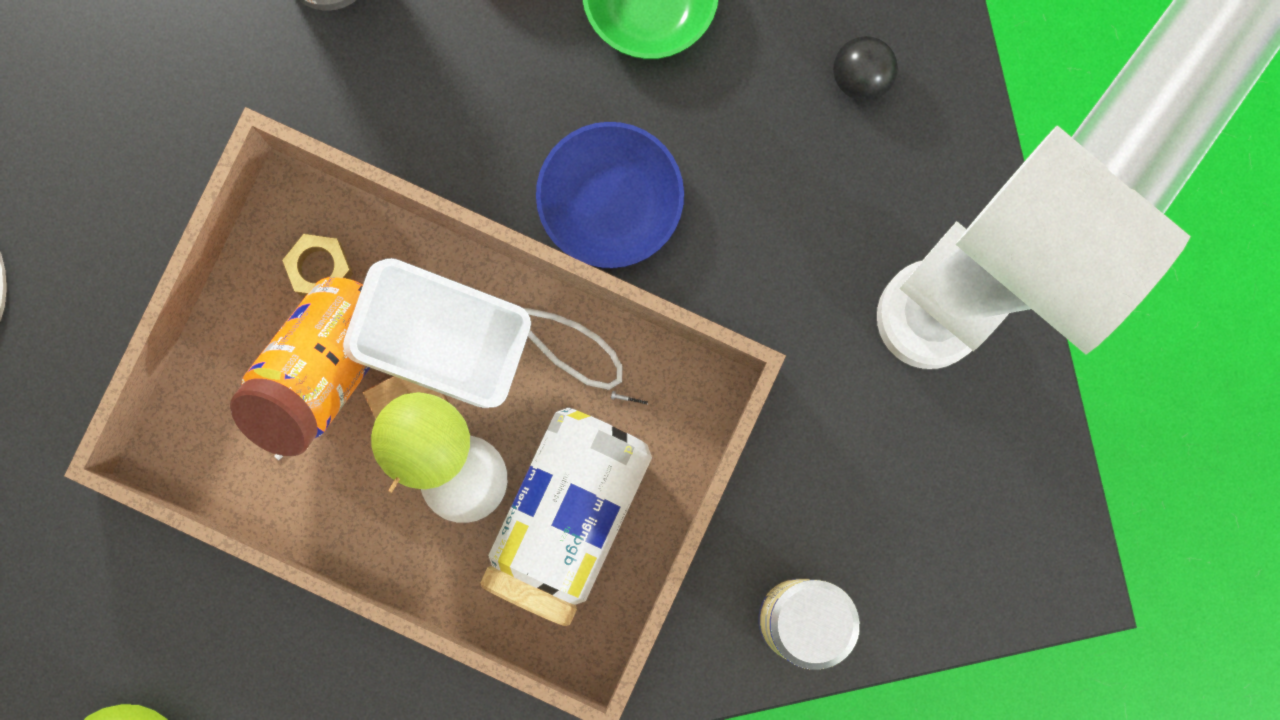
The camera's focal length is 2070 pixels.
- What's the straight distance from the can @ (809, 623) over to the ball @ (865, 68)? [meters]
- 0.37 m.
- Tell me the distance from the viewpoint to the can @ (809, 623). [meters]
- 1.24 m.
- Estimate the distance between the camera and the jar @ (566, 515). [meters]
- 1.30 m.
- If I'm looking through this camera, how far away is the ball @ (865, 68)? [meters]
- 1.36 m.
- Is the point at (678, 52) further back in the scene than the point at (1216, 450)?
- No.
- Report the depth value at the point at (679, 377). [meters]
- 1.38 m.
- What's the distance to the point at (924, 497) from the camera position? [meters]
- 1.38 m.
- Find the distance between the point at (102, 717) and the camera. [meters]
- 1.31 m.
